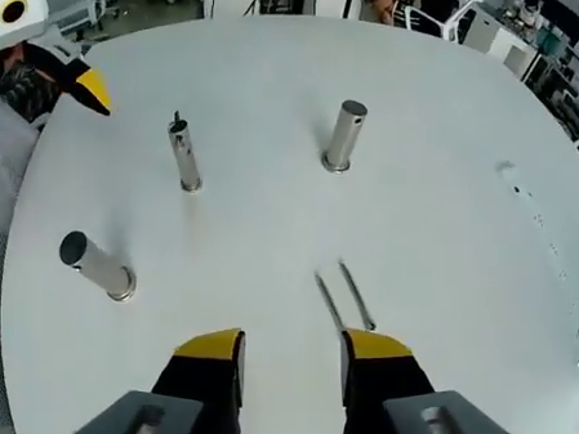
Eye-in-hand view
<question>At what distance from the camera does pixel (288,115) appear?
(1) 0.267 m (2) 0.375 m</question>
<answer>(1) 0.267 m</answer>
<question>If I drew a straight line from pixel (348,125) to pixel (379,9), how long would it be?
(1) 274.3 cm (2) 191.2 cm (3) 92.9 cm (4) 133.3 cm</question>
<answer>(2) 191.2 cm</answer>
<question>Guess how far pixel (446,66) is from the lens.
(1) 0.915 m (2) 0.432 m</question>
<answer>(2) 0.432 m</answer>
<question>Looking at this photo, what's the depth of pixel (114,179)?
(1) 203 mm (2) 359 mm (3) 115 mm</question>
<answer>(1) 203 mm</answer>
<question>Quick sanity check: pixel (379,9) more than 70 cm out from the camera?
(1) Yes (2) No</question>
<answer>(1) Yes</answer>
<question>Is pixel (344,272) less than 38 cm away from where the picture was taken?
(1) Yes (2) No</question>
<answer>(1) Yes</answer>
